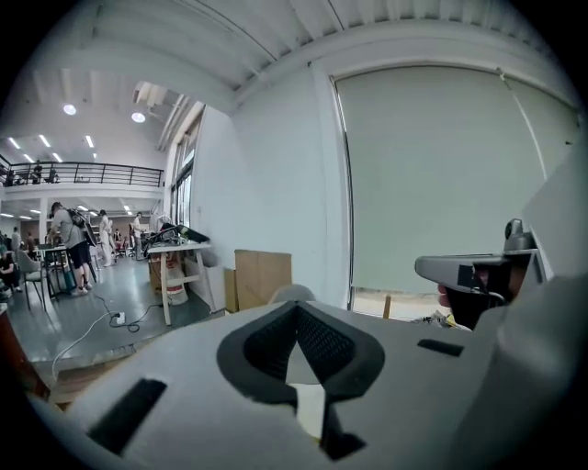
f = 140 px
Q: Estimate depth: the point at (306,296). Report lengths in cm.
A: 87.4 cm.
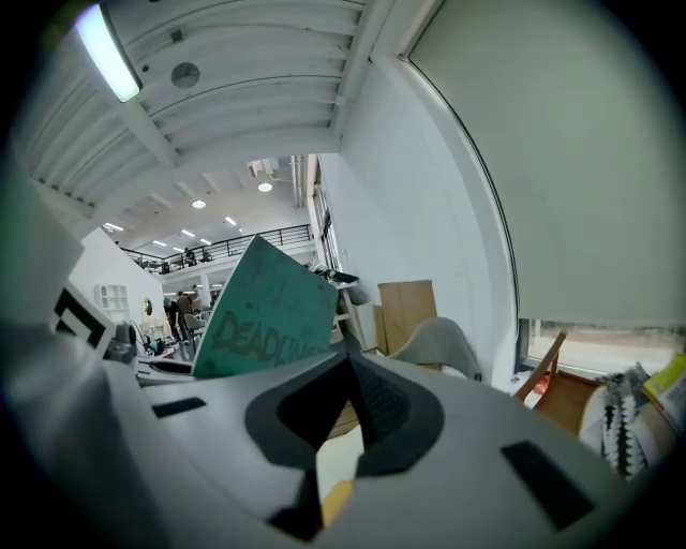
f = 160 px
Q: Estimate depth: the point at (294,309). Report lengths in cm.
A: 20.5 cm.
